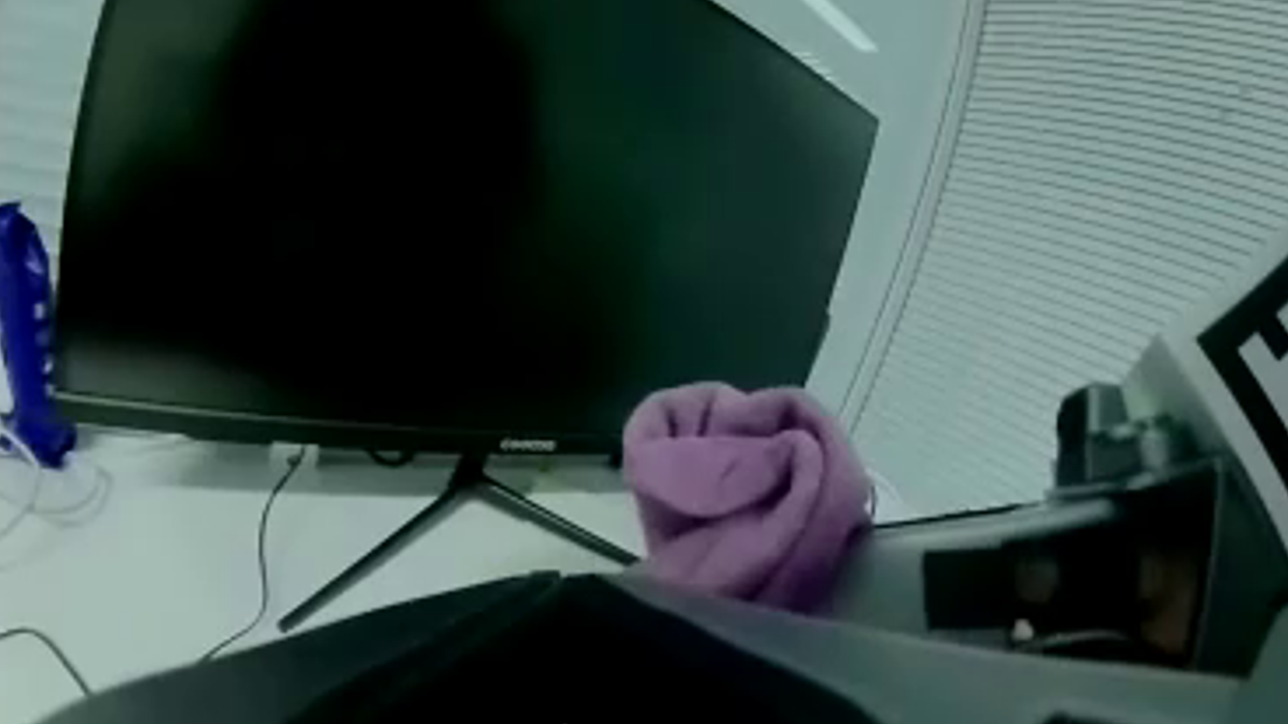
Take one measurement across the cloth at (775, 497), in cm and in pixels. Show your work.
Real span ≈ 6.8 cm
Endpoints: (628, 485), (873, 506)
Apparent span = √((873 - 628)² + (506 - 485)²) = 246 px
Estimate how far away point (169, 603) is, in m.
0.27
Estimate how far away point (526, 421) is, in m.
0.39
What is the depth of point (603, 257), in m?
0.38
